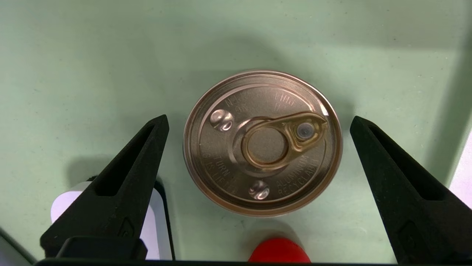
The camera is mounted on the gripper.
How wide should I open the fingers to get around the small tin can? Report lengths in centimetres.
6.8
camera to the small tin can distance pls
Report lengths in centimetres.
10.2
